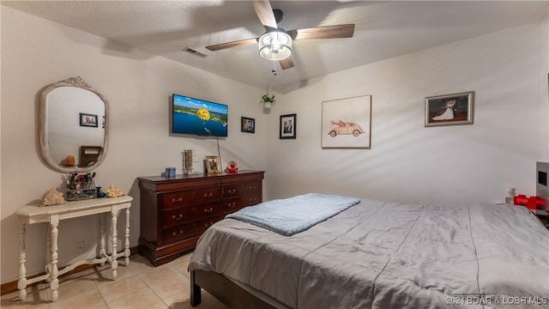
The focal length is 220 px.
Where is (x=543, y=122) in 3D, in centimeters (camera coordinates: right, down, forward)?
(256, -31, 208)

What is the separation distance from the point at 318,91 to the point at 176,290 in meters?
3.25

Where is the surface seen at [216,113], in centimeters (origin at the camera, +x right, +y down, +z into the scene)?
(-92, -65, 348)

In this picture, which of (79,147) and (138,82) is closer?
(79,147)

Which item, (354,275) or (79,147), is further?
(79,147)

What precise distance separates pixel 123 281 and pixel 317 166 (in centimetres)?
286

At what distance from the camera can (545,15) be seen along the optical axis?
201 cm

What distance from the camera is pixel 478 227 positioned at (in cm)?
143

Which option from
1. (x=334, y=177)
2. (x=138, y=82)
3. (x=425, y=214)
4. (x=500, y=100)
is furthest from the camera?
(x=334, y=177)

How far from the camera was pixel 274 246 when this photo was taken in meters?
1.26

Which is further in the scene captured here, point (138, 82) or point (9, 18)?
point (138, 82)

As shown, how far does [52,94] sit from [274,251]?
2.59 metres

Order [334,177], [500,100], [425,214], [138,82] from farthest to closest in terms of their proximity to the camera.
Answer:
[334,177], [138,82], [500,100], [425,214]

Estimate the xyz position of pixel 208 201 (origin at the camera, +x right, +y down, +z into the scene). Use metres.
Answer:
(-0.86, 0.61, 2.85)

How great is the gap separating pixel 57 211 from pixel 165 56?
6.93ft

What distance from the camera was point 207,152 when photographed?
3.46m

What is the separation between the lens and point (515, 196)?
2.14 m

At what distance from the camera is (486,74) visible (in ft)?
7.67

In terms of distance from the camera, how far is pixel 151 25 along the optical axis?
220cm

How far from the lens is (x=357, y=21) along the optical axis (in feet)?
6.95

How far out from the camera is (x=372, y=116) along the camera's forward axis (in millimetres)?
3100

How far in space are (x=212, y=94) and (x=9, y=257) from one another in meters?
2.81

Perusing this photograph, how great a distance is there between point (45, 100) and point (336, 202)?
2993 mm
